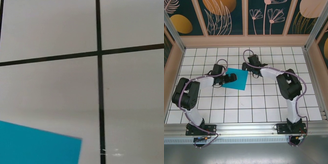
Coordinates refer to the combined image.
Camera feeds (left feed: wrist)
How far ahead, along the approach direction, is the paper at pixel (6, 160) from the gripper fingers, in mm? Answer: About 48 mm
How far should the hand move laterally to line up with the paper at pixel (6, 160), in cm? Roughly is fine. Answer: 6 cm to the left
